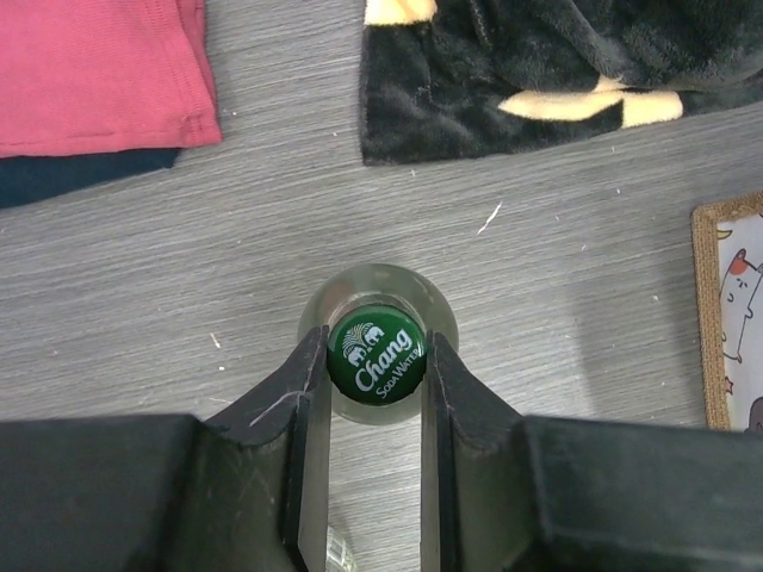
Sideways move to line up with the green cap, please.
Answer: 0.1cm to the right
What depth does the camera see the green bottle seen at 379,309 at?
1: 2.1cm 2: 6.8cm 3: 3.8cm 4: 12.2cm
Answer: 4
